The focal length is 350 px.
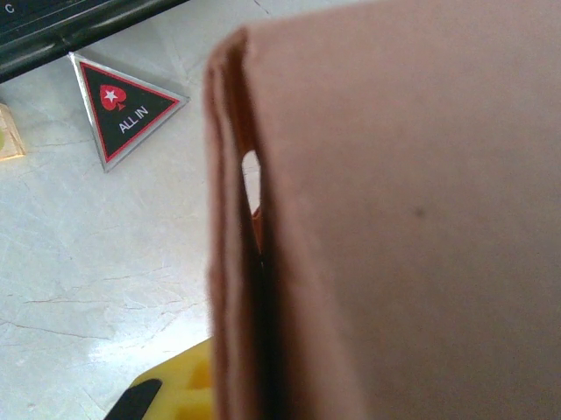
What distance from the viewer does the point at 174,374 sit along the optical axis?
0.064 metres

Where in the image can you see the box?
(394,220)

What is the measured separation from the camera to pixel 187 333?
0.246 metres

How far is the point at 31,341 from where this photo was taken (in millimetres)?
217

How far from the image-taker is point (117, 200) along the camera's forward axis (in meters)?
0.219

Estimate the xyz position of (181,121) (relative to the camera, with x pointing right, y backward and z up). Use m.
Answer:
(-0.061, -0.223, 0.058)

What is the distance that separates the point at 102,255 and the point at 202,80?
13.0cm

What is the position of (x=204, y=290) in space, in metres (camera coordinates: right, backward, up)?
(-0.050, -0.245, -0.056)

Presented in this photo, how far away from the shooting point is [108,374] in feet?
0.768

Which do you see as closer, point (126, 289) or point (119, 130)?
point (119, 130)

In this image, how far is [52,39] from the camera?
0.596 ft

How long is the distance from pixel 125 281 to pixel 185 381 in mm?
186

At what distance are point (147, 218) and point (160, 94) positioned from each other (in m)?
0.079

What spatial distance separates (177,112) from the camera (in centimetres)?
22.1

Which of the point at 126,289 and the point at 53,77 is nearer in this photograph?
the point at 53,77

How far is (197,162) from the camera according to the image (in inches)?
9.05

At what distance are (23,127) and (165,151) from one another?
0.080 m

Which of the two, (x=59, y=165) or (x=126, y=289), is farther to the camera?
(x=126, y=289)
